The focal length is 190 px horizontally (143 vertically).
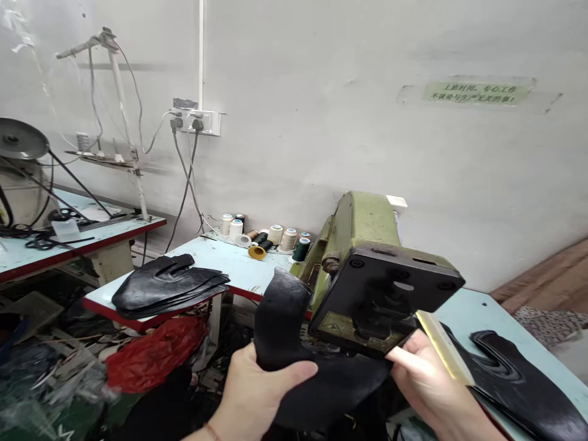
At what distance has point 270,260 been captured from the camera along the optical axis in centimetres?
65.7

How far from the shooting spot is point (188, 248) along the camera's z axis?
2.096 feet

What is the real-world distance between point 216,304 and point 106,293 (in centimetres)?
43.8

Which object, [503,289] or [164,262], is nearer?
[164,262]

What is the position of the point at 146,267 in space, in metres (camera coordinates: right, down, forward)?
(-0.400, 0.171, 0.475)

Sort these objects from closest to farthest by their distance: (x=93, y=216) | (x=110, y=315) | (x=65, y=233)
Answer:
1. (x=110, y=315)
2. (x=65, y=233)
3. (x=93, y=216)

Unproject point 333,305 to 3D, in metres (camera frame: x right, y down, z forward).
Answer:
(0.035, 0.105, 0.184)

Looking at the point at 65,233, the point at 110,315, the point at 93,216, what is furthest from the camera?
the point at 93,216

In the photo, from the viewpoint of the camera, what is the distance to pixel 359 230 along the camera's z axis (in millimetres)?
248

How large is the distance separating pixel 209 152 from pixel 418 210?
2.486ft

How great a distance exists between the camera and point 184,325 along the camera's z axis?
86.0cm

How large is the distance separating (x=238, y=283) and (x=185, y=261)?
185 mm

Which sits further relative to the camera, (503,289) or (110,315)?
(503,289)

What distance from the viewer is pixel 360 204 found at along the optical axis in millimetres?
315

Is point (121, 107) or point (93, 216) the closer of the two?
point (121, 107)

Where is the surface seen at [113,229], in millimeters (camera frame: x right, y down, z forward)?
(-663, 46, 631)

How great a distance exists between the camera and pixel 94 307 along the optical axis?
37.3 cm

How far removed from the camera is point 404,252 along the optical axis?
0.165m

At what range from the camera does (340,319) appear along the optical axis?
0.191m

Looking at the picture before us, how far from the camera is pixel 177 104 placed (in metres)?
0.604

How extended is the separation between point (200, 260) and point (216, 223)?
0.308 meters

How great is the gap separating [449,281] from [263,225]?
26.31 inches

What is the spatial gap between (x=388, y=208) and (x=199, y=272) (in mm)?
488
